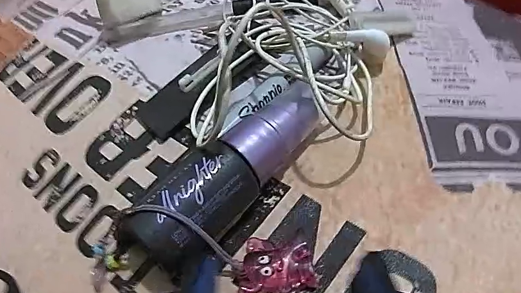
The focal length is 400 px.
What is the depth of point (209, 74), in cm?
17.7
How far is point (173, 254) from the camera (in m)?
0.118
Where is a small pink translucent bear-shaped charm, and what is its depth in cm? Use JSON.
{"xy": [281, 269], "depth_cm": 12.9}
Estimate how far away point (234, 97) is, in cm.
17.6
